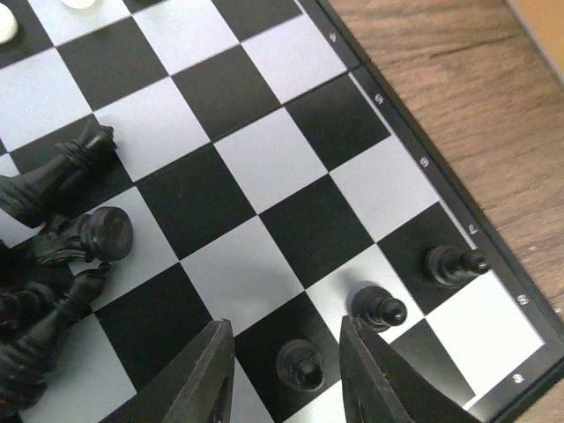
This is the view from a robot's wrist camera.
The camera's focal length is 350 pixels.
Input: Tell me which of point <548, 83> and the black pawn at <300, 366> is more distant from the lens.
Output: Point <548, 83> lies farther out.
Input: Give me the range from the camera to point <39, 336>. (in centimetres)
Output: It's roughly 9.6 centimetres from the lens.
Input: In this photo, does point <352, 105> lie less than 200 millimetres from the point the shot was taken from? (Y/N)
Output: Y
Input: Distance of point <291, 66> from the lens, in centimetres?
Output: Roughly 14.0 centimetres from the viewpoint.
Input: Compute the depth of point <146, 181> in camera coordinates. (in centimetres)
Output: The depth is 12.3 centimetres.
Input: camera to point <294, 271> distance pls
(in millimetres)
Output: The camera is 122 millimetres from point <294, 271>.
